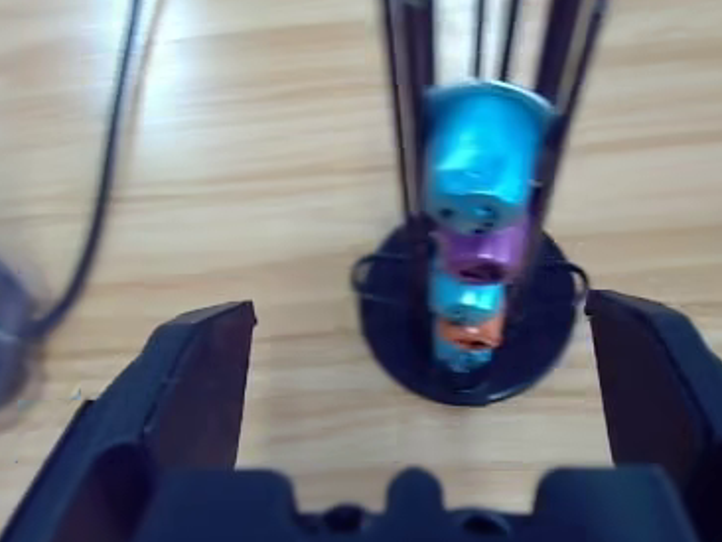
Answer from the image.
Operator: How far back from the lens is pixel (478, 448)? (Unit: inches) Return JSON.
Robot: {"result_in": 10.5}
Operator: Tell me if pixel (180, 150) is nearer to the camera than 30 inches. Return JSON.
Robot: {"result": true}
Operator: What's the z-distance of pixel (26, 219) from the camera? (Unit: inches) Return JSON.
Robot: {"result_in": 14.0}
